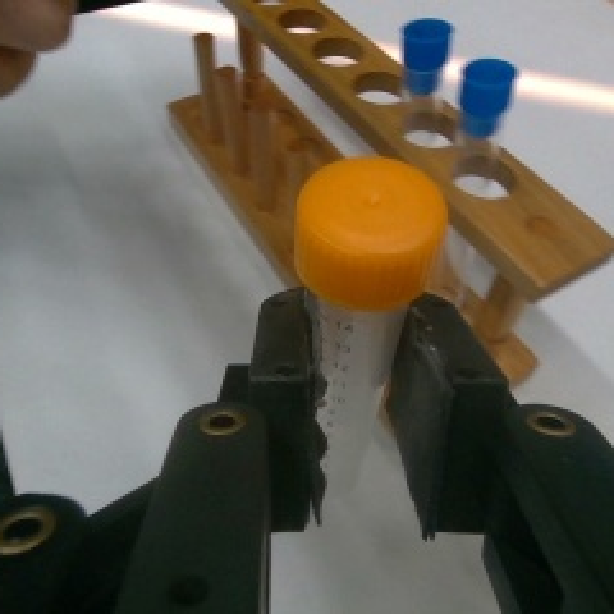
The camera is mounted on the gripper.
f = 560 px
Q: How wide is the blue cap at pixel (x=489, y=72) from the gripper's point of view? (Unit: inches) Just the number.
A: 0.6
